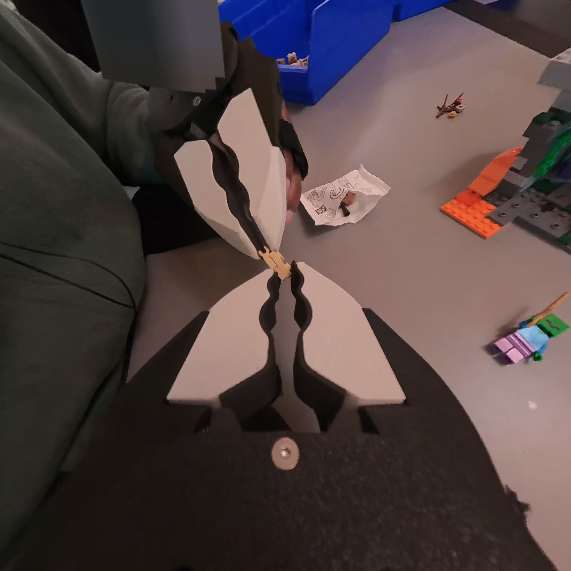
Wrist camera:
Along the viewing direction, how far away is the grey desk seen at (401, 278), in cm? Answer: 20.6
Estimate the camera's range to the spot at pixel (379, 286). In cm, please. Answer: 20.6
How far away from the viewer does the spot at pixel (65, 418) sit, in cm? Answer: 15.7
What's the spatial distance between the blue bin seen at (324, 46) and the spot at pixel (6, 276), in cm? Answer: 42.7
Tell me the depth offset from the spot at pixel (6, 276) to the blue bin seen at (324, 46). In cm, please. Answer: 17.8
What's the depth to the spot at pixel (482, 21), in cm? Answer: 40.5
What's the depth to the spot at pixel (320, 8), in cm? Answer: 28.4
